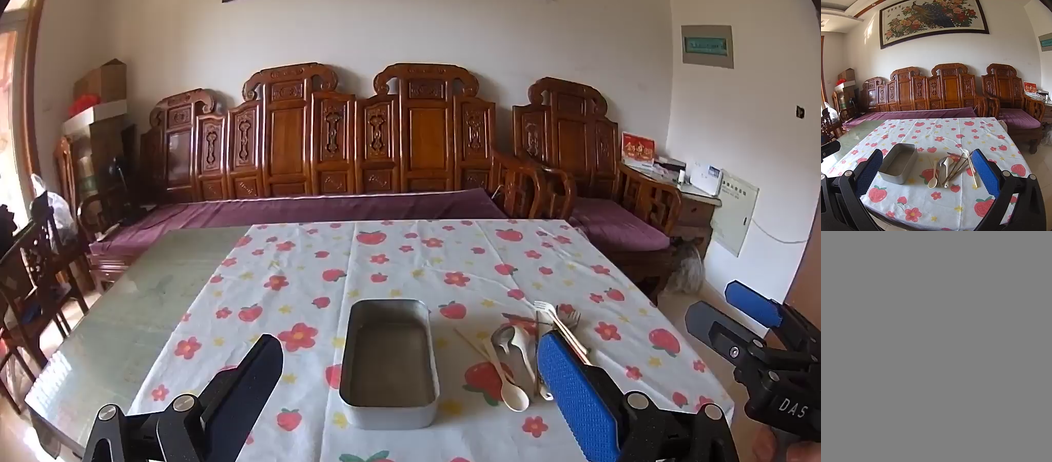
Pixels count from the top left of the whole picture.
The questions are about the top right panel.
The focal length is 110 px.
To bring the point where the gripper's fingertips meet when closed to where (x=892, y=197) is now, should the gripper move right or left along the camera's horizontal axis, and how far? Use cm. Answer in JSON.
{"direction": "left", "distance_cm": 13.9}

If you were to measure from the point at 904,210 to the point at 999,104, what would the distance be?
102.9 centimetres

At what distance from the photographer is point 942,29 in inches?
50.23

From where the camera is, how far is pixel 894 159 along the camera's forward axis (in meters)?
0.485

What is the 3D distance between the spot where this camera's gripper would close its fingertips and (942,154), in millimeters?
408

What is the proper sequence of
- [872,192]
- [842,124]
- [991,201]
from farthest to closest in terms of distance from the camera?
1. [842,124]
2. [872,192]
3. [991,201]

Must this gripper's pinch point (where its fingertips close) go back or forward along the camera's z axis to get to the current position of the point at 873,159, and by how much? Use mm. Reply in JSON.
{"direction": "back", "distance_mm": 41}

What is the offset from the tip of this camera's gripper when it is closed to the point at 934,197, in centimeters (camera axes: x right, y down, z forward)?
(1.0, 23.0, 16.4)

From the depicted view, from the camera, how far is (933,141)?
0.626 metres

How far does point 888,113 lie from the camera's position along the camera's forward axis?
1.625m

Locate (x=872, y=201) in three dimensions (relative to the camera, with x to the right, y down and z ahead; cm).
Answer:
(-22.3, 30.8, 24.7)

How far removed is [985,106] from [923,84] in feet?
3.216

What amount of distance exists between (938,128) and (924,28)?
5.097ft

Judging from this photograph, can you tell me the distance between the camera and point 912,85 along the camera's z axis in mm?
1599

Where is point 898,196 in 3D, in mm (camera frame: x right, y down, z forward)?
(-130, 284, 290)

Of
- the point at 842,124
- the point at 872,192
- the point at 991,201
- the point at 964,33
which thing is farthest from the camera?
the point at 842,124

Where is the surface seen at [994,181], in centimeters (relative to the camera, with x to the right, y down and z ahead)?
(4.7, 5.1, 6.5)

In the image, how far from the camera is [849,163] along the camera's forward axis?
424 millimetres

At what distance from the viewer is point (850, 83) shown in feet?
5.288

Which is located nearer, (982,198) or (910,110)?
(982,198)

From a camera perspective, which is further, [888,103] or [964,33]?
[888,103]

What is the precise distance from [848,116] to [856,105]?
267 millimetres

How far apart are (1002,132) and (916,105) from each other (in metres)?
1.266

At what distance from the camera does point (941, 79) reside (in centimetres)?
151.3

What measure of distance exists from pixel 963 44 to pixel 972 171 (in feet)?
5.272

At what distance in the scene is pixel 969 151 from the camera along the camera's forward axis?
50.8 centimetres
